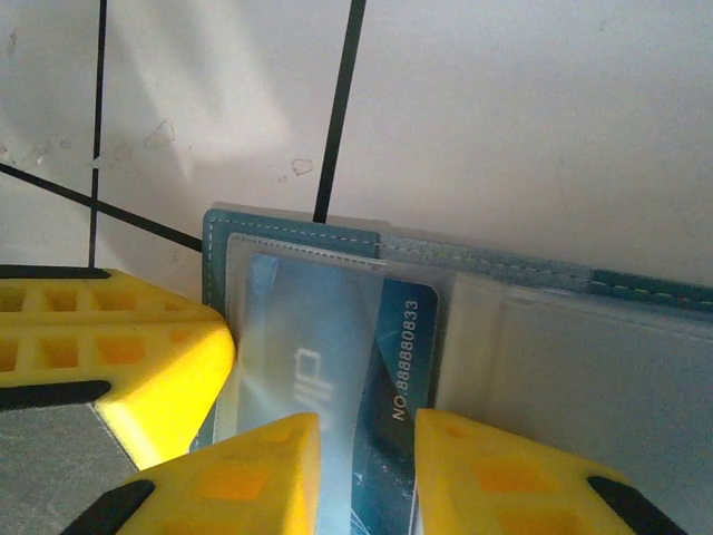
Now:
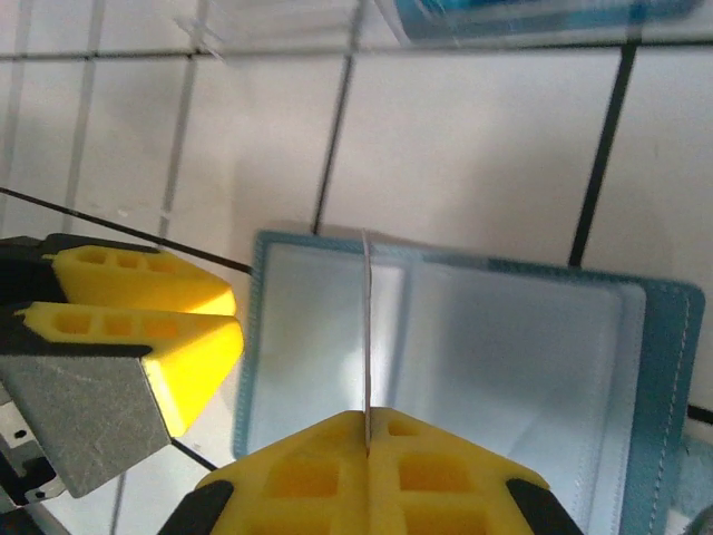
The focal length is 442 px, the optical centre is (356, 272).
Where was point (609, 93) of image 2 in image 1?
out of view
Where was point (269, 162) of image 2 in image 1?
[243, 74]
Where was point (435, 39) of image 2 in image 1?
out of view
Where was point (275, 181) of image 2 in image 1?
[256, 107]
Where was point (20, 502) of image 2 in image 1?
moved
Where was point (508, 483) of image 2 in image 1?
on the gripper
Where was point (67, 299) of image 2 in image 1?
out of view
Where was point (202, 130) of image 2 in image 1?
[136, 25]
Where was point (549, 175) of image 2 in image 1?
out of view
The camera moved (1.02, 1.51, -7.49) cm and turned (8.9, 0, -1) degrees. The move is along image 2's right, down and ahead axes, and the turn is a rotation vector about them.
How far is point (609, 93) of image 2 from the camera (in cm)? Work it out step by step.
Match in image 1: out of view, so can't triangulate
Depth ≈ 13.2 cm
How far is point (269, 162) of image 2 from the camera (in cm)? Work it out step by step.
Match in image 1: (243, 74)
Lens distortion: small
Without the rotation = (243, 74) rotated by (-8.9, 0, 1) degrees = (252, 150)
Shift in x = 252 - 269 = -17 px
Pixels from centre = 252 - 356 = -104 px
Depth = (focal length · move right - pixels from centre · move ahead) / shift = (442 · 1.02 - (-104) · (-7.49)) / (-17) = (450.84 - 778.96) / (-17) = -328.12 / (-17) = 19.3 cm
